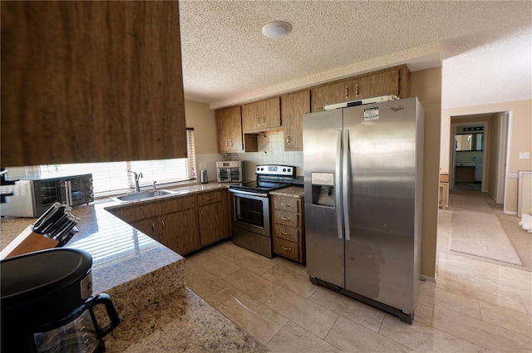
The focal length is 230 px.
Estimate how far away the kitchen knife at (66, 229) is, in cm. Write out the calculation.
Opposite edges: (50, 232), (78, 232)
Physical size across the view ≈ 12.3 cm
Apparent size = 78 - 50 = 28 px
Distance from the camera = focal length · physical size / apparent size = 230 · 12.3 / 28 = 101.0 cm
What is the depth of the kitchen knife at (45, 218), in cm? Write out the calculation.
Opposite edges: (61, 204), (34, 231)
Physical size across the view ≈ 17.2 cm
Apparent size = √((61 - 34)² + (231 - 204)²) = 38 px
Distance from the camera = focal length · physical size / apparent size = 230 · 17.2 / 38 = 104.1 cm
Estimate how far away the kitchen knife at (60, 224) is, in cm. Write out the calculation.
Opposite edges: (43, 232), (77, 232)
Physical size across the view ≈ 15.3 cm
Apparent size = 77 - 43 = 34 px
Distance from the camera = focal length · physical size / apparent size = 230 · 15.3 / 34 = 103.5 cm
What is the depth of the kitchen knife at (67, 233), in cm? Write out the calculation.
Opposite edges: (77, 218), (57, 247)
Physical size across the view ≈ 15.9 cm
Apparent size = √((77 - 57)² + (247 - 218)²) = 35 px
Distance from the camera = focal length · physical size / apparent size = 230 · 15.9 / 35 = 104.5 cm
